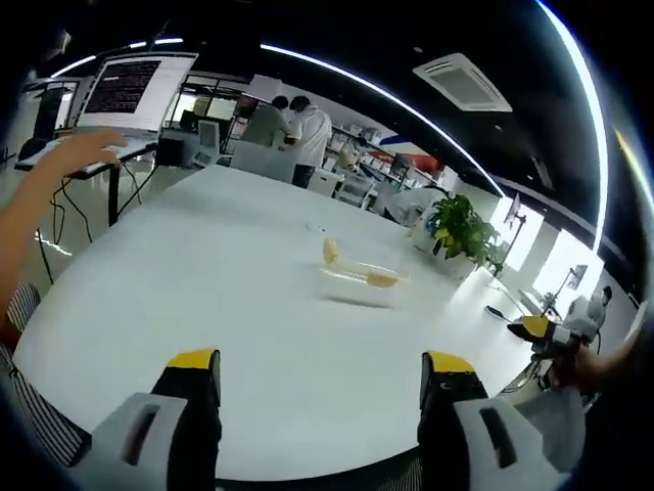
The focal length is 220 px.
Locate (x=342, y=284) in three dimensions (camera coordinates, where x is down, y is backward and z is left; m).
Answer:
(0.064, -0.431, -0.038)

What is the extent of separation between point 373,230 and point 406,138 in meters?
5.846

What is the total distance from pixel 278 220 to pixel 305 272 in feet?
0.803

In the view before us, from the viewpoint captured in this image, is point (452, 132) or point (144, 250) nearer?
point (144, 250)

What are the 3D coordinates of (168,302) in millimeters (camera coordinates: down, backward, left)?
(63, -218, 198)

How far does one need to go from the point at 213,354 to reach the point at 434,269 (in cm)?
88.4

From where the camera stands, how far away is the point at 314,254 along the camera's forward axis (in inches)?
19.77

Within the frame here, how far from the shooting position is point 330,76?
3563 millimetres

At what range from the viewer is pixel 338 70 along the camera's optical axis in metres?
3.022

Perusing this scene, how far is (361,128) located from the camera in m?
5.399

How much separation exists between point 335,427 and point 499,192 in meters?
7.175

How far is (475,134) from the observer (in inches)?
123.92

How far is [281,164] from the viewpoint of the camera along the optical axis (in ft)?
4.679

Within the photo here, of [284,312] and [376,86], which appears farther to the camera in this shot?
[376,86]

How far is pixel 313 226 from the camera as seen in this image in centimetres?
67.0

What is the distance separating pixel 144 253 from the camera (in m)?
0.263

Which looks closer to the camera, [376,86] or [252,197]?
[252,197]

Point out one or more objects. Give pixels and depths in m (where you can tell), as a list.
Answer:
- big white table (184, 275): 0.271 m
- clear plastic food container (360, 277)
- monitor (138, 91)
- potted plant (457, 231): 0.742 m
